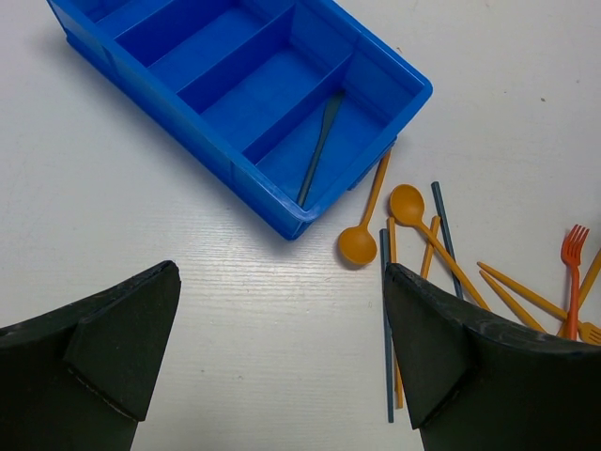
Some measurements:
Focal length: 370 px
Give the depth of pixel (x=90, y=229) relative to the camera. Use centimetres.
35.0 centimetres

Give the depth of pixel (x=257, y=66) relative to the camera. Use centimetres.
41.9 centimetres

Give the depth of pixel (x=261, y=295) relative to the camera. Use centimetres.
35.7 centimetres

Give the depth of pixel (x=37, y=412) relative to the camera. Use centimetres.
6.9 centimetres

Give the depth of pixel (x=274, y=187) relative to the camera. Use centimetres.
29.9 centimetres

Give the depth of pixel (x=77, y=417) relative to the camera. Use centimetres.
8.1 centimetres

